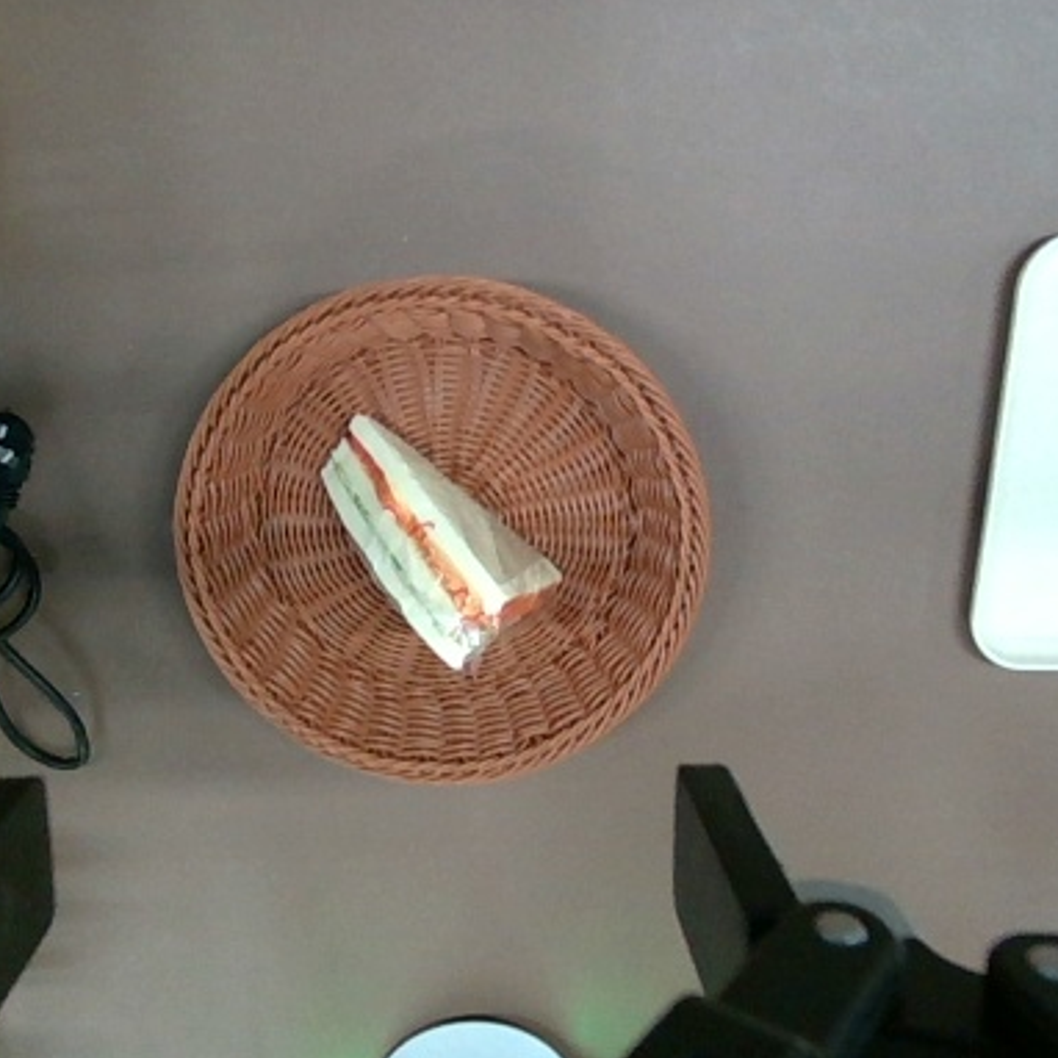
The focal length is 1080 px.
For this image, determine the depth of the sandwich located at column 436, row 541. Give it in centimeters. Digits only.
54.2

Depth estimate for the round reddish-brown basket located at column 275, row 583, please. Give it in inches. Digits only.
25.1

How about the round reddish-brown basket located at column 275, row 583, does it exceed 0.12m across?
yes

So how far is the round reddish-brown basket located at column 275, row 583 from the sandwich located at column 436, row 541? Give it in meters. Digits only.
0.143

